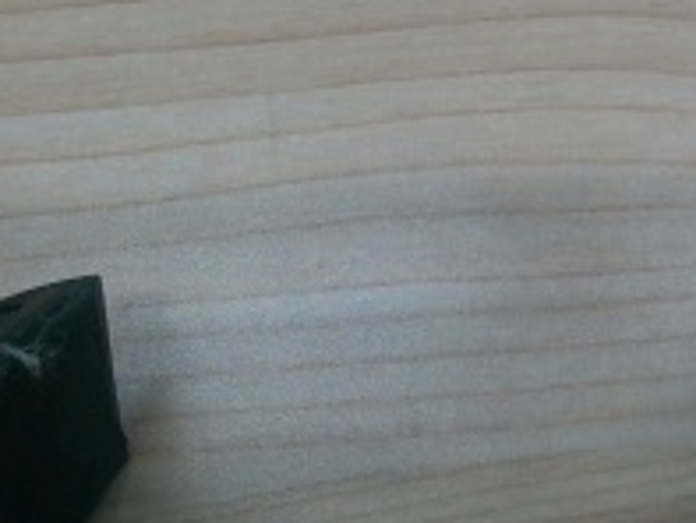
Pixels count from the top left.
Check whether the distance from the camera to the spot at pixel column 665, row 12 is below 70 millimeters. nope
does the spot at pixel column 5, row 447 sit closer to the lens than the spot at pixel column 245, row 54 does yep
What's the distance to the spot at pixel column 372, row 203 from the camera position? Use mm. 113 millimeters
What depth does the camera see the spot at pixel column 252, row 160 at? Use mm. 117 millimeters
